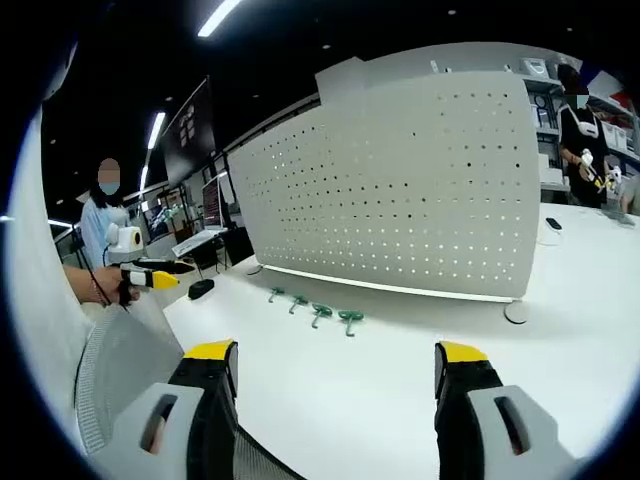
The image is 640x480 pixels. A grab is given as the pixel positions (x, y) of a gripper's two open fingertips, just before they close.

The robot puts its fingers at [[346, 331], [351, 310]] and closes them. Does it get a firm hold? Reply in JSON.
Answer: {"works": true}

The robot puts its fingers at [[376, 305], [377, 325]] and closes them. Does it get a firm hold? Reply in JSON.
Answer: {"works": false, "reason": "misses"}

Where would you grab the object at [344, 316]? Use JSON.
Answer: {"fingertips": [[330, 317], [373, 318]]}

